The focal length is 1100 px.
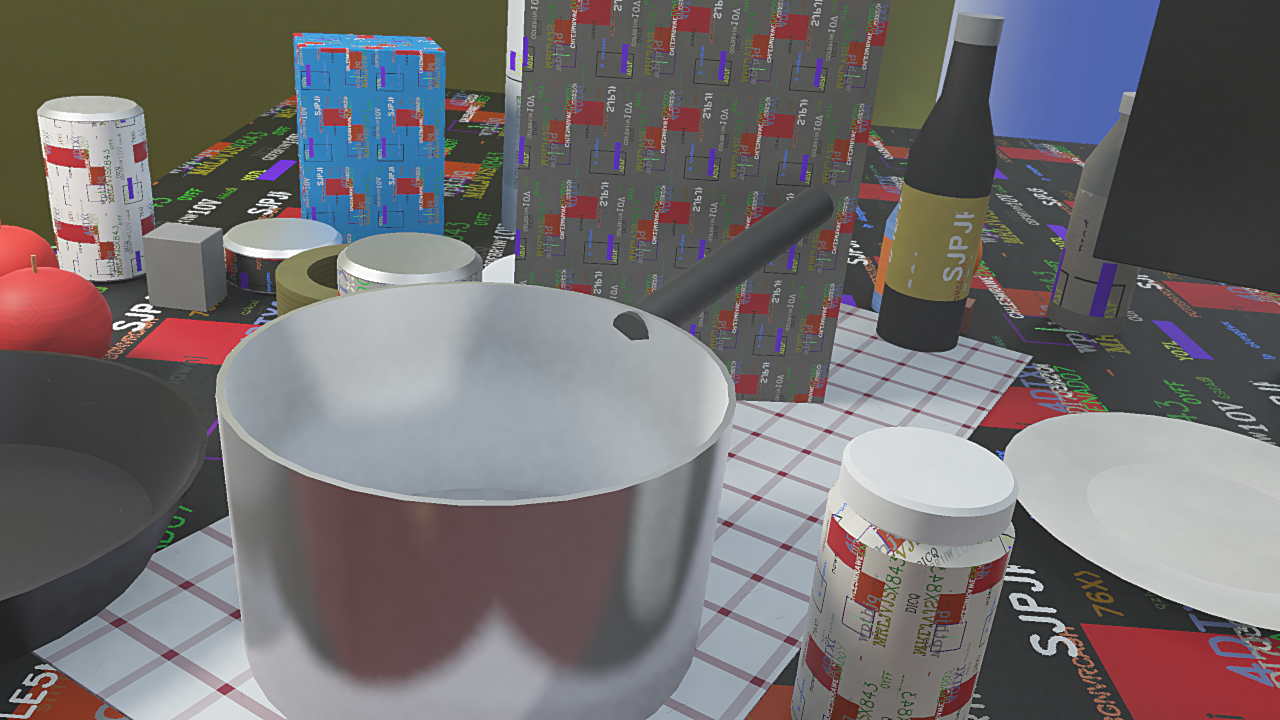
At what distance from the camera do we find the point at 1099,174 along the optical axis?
81.8 cm

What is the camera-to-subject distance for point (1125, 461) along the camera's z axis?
65.3cm

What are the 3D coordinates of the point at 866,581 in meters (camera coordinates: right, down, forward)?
(0.077, 0.075, 0.373)

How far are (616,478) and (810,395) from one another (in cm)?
19.8

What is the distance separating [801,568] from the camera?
0.529 metres

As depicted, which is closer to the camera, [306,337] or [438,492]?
[306,337]

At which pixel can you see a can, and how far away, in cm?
[269,248], 77.7 cm

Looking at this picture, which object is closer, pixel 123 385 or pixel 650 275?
pixel 123 385

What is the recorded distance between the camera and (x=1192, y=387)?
777 mm

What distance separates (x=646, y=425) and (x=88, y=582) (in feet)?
0.796

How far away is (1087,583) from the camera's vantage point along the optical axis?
54.0cm

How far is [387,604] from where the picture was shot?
363mm

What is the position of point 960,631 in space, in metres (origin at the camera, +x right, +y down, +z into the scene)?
(0.109, 0.093, 0.374)

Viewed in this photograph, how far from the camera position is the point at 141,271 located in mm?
791

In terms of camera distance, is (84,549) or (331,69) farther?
(331,69)

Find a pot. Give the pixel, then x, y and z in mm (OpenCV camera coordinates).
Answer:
[483,428], at (-79, 34, 551)

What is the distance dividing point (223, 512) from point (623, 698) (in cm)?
23.9

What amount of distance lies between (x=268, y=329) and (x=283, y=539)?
117mm

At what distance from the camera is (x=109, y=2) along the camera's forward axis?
8.743 feet
